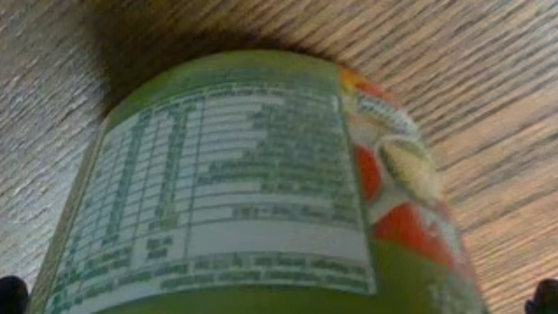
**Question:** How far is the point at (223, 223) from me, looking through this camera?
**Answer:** Close to 70mm.

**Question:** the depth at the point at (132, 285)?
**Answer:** 67mm, roughly.

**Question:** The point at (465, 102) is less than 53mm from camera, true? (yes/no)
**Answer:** No

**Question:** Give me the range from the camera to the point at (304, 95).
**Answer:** 88mm or so.

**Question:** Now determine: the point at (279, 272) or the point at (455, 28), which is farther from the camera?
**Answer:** The point at (455, 28) is further away.

